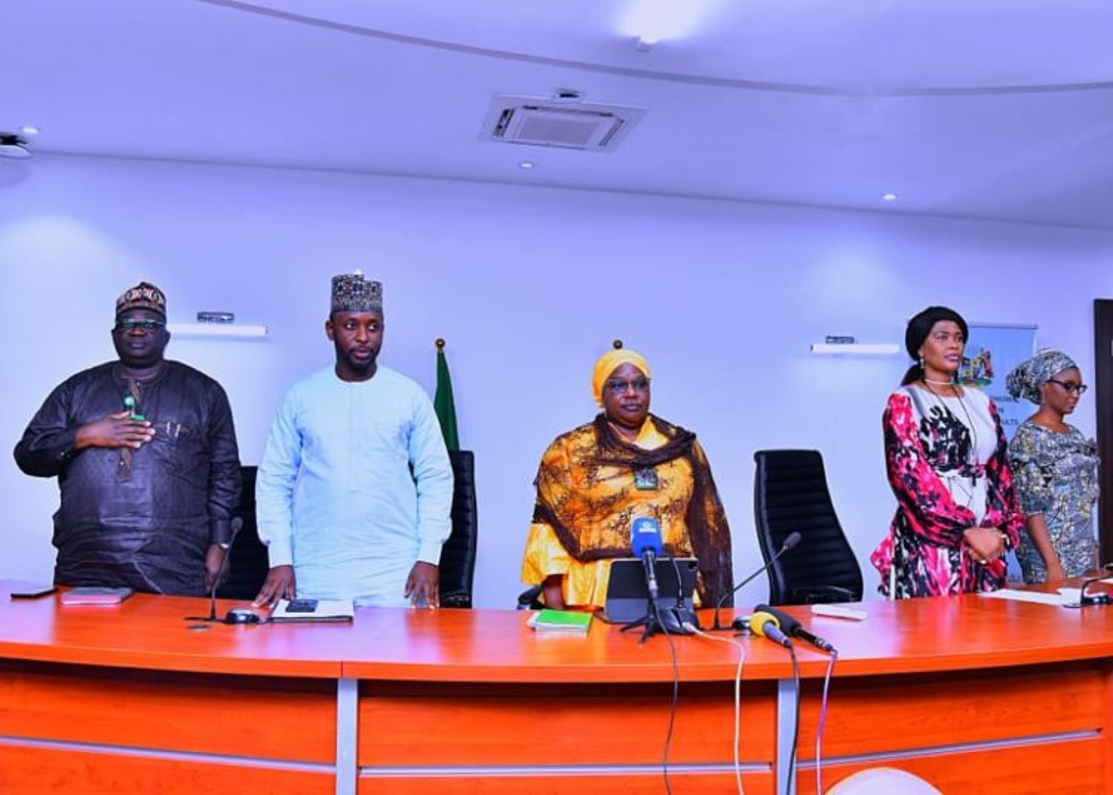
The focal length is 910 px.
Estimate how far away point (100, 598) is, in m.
2.31
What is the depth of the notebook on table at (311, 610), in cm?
216.2
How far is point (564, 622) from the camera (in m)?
2.09
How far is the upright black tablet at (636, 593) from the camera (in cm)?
213.3
